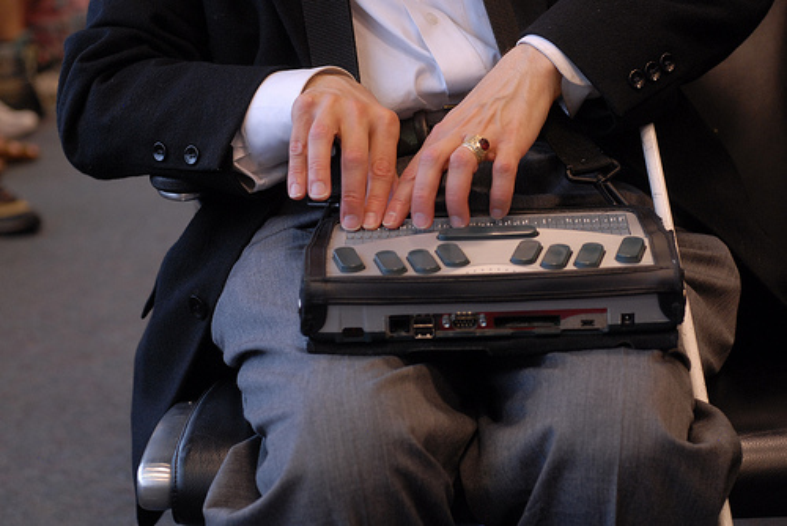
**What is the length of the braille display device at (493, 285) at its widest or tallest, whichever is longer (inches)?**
about 9.8 inches

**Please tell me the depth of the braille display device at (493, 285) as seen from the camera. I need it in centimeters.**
about 86.7 centimeters

